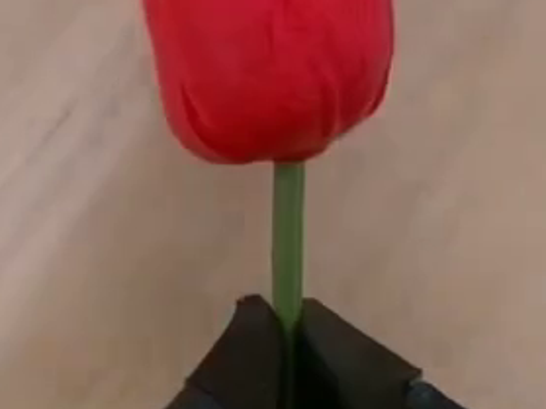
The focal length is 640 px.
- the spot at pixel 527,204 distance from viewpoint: 5.2 inches
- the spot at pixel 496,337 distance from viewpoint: 5.2 inches
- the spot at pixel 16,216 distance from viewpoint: 4.5 inches
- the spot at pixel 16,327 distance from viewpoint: 4.4 inches
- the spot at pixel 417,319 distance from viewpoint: 5.0 inches
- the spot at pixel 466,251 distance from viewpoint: 5.1 inches
